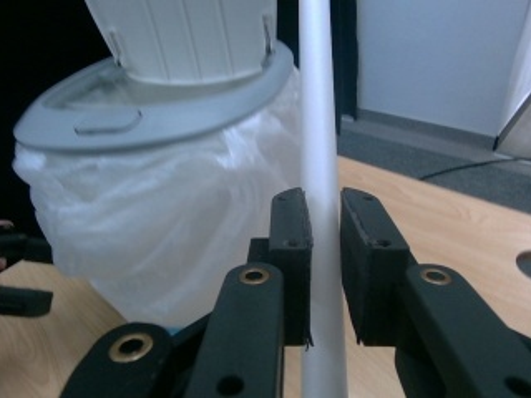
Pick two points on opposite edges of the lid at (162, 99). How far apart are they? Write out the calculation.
Real size ≈ 17.9 cm
Edges: (25, 112), (281, 89)
Size in pixels = √((281 - 25)² + (112 - 89)²) = 257 px
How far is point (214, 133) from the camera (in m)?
0.20
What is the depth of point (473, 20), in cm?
145.2
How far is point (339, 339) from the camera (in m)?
0.08
